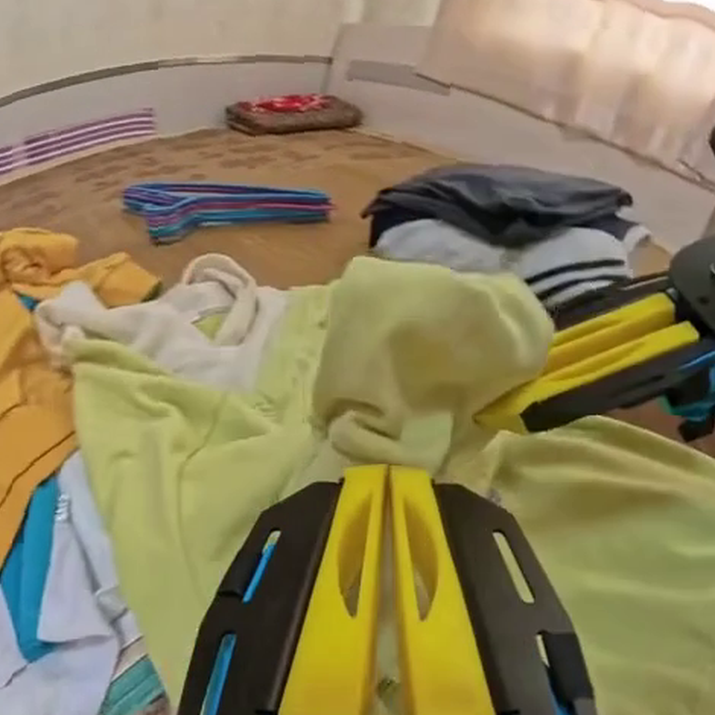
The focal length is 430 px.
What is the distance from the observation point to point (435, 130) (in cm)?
201.6

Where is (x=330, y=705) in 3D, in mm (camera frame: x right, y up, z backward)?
(-6, -54, -53)

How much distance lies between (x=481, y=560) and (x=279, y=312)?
497 millimetres

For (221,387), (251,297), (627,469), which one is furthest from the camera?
(251,297)

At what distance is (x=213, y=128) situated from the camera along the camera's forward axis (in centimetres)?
215.9

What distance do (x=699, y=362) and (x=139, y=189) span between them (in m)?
1.14

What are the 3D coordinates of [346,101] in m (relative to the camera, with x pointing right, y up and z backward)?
(-0.099, 1.500, -2.335)

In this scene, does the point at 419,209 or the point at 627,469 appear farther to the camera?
the point at 419,209

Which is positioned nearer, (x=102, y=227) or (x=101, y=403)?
(x=101, y=403)

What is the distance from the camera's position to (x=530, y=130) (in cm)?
171.1

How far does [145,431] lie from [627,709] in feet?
1.41

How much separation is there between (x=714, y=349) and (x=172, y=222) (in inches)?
35.02

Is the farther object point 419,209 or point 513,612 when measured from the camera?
point 419,209

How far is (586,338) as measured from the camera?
0.16 m

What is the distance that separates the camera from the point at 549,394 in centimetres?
15.1

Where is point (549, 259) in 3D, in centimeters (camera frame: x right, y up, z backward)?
(25.2, 14.2, -54.3)

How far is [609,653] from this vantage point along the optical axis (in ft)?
0.73

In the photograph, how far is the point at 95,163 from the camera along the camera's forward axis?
1.62 m

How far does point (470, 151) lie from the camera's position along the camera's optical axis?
1.93 metres

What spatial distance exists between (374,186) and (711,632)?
131.5cm

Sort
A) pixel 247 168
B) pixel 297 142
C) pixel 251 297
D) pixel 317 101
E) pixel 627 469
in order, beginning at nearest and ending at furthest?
pixel 627 469 → pixel 251 297 → pixel 247 168 → pixel 297 142 → pixel 317 101

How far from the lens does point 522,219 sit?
54.6 centimetres

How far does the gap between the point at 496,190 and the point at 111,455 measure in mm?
570
